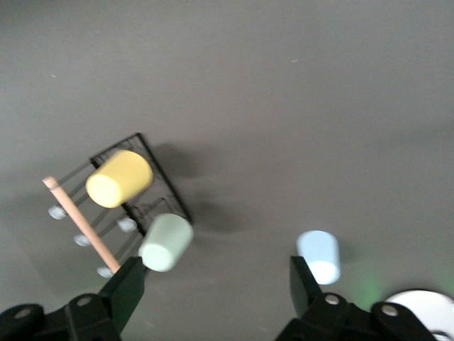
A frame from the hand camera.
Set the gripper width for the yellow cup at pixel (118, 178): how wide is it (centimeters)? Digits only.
7.2
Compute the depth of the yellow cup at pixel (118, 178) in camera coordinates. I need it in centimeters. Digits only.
42.8
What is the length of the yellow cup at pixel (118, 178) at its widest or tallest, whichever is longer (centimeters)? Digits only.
10.4
